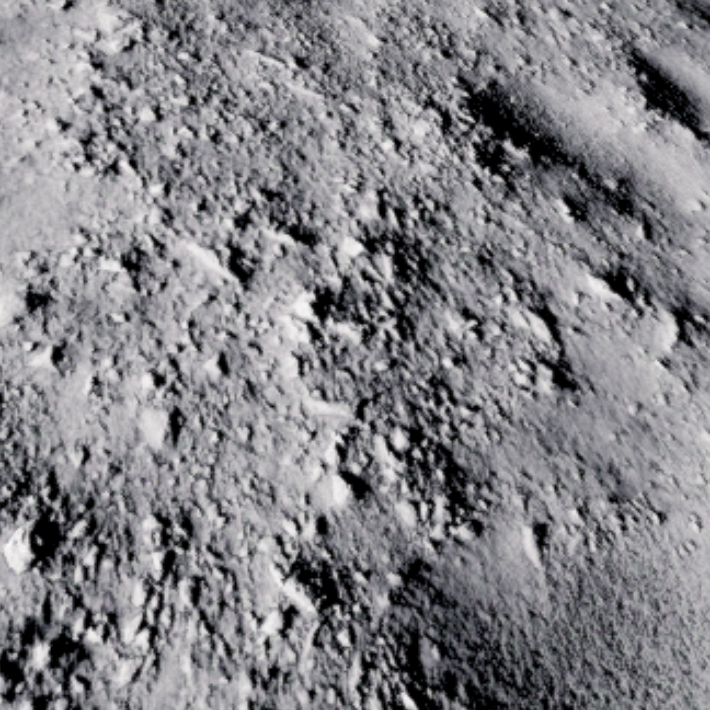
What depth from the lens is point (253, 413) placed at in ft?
6.04

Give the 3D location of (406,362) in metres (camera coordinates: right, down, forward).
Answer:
(0.15, 0.01, 2.02)

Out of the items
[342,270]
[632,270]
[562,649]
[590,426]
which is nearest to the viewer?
[562,649]

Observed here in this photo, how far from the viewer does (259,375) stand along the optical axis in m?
1.90

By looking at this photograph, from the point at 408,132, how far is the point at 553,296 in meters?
0.88

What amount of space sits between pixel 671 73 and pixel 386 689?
321cm

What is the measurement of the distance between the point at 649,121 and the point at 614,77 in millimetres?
331

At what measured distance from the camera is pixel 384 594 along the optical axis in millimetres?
1667

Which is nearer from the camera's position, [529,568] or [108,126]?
[529,568]

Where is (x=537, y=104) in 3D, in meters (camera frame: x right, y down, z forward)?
(0.82, -1.12, 2.94)

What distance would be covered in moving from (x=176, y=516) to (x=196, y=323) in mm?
524

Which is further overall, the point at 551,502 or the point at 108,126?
the point at 108,126

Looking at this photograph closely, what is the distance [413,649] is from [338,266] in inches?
42.1

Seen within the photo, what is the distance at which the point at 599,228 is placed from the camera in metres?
2.54

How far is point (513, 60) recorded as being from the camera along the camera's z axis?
3108 mm

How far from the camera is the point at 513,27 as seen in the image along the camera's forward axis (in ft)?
10.8

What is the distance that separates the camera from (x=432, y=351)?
206 cm

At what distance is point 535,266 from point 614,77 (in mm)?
1510

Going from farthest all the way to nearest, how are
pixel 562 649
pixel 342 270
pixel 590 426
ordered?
pixel 342 270
pixel 590 426
pixel 562 649

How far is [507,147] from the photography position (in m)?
2.71

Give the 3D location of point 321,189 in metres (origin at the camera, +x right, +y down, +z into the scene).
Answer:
(-0.11, -0.57, 2.34)

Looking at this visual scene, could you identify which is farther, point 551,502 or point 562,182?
point 562,182

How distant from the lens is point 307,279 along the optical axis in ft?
6.94
